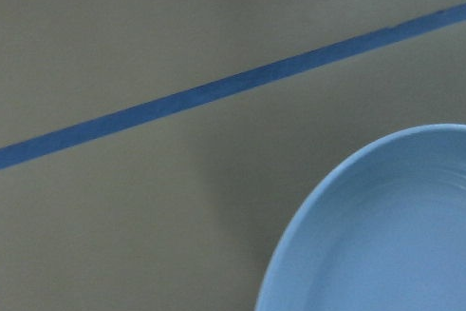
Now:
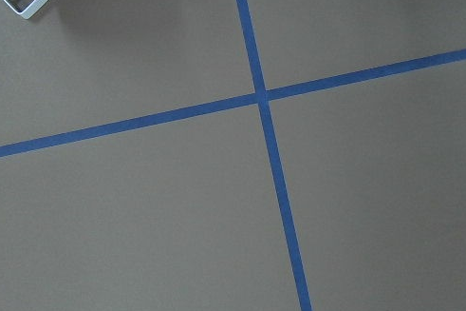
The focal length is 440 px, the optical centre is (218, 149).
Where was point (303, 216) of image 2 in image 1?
out of view
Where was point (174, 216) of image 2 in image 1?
out of view
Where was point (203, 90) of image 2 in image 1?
out of view
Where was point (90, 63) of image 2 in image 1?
out of view
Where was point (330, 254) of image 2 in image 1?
out of view
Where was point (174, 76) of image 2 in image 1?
out of view
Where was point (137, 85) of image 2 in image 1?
out of view
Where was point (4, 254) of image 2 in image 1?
out of view
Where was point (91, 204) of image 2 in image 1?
out of view
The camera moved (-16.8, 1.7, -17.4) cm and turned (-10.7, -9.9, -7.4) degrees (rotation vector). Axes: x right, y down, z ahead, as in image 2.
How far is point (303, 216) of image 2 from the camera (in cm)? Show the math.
In image 1: out of view, so can't triangulate
Depth: about 41.8 cm
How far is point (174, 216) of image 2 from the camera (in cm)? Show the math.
In image 1: out of view, so can't triangulate
Depth: about 42.3 cm
